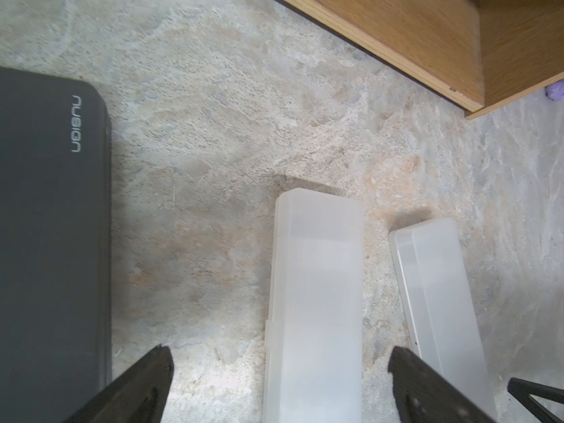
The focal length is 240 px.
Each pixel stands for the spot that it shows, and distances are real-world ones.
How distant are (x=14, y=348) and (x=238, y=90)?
0.593ft

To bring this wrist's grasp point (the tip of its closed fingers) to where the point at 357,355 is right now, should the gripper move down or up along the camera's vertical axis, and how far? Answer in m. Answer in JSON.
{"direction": "down", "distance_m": 0.047}

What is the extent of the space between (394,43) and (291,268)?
224mm

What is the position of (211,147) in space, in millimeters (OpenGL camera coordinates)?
(-50, 41, -167)

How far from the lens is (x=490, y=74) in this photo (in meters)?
0.287

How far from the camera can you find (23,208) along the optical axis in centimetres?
10.5

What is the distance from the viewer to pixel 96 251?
0.113m

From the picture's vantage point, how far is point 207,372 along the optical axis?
0.147m

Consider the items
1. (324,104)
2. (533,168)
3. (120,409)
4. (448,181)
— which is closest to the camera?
(120,409)

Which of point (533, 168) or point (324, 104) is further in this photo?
point (533, 168)

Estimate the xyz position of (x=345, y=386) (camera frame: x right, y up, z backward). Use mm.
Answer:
(46, -119, -167)

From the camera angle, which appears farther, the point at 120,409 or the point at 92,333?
the point at 92,333

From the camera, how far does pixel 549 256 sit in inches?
14.28

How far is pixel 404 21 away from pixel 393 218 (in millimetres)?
184

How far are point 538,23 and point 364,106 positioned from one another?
0.208m

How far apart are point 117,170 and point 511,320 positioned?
1.472ft

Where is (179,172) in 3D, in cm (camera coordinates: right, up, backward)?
(-6.7, 2.4, -15.6)

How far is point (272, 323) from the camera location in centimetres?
15.9

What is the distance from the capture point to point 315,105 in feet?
0.687

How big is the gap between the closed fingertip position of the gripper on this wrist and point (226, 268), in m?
0.079

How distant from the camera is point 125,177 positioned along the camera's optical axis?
14.3cm

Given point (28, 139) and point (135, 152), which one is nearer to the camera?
point (28, 139)

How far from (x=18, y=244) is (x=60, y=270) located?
19mm

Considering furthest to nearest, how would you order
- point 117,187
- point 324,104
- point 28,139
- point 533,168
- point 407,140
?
1. point 533,168
2. point 407,140
3. point 324,104
4. point 117,187
5. point 28,139

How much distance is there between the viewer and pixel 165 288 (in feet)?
0.471

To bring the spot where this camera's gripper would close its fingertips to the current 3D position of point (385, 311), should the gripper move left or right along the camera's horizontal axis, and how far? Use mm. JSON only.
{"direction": "right", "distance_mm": 95}

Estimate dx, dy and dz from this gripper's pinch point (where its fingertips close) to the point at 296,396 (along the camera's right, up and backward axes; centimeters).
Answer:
(0.9, -5.9, -5.6)
